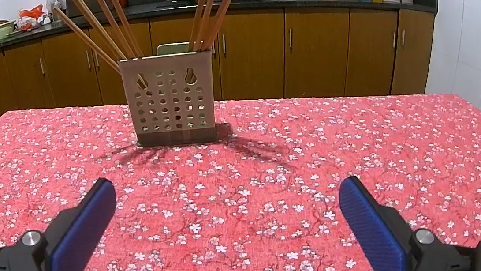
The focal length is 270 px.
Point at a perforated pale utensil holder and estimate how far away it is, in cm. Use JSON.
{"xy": [171, 111], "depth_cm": 39.3}
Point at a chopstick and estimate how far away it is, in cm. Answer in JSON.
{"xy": [210, 37], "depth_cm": 35.5}
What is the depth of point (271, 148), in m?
0.395
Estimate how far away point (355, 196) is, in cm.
9.6
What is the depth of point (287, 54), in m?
1.533
